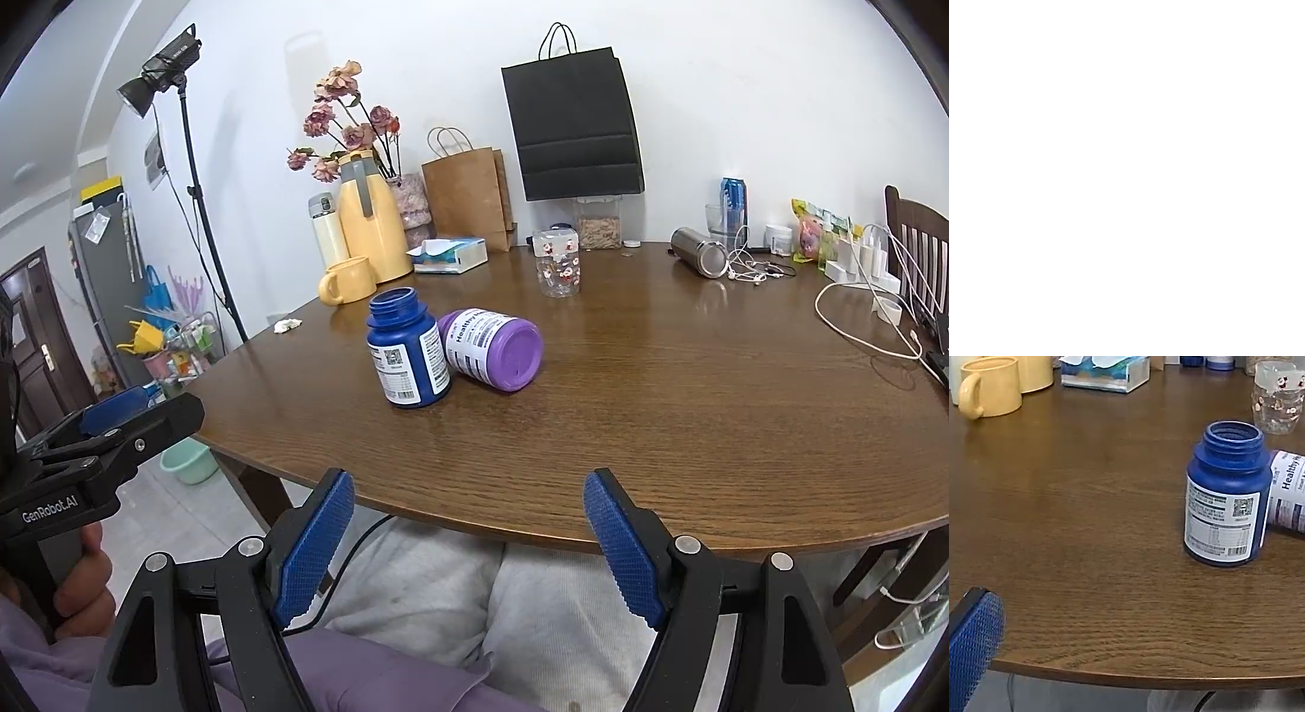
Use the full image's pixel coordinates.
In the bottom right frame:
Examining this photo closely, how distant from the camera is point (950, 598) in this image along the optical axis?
0.290m

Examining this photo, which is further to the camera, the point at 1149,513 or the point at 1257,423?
the point at 1257,423

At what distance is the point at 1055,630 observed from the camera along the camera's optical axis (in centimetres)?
26.7

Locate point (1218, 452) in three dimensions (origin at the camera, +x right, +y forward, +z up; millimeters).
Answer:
(61, 271, 54)

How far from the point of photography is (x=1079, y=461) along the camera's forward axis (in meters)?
0.467

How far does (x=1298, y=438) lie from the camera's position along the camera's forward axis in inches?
20.12

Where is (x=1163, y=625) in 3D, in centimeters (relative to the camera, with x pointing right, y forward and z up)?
(2.2, 26.8, -6.0)

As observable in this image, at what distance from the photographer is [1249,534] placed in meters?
0.291

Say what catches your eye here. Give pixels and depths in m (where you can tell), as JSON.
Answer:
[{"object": "yellow mug", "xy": [989, 384], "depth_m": 0.567}, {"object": "clear cup", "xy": [1279, 397]}, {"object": "tissue box", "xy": [1104, 369], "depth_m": 0.640}, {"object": "brown table", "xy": [1061, 553], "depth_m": 0.333}, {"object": "blue bottle", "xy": [1226, 503], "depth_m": 0.276}]

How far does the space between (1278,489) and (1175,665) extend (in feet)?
0.528

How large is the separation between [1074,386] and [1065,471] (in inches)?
12.80

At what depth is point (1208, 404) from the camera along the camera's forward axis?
2.060 ft

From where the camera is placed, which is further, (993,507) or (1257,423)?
(1257,423)

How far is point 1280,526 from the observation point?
0.335m

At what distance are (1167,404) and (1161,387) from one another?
100mm

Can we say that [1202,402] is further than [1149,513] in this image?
Yes

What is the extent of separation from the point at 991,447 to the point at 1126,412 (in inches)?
8.07

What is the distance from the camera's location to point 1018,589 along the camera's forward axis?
29.9cm
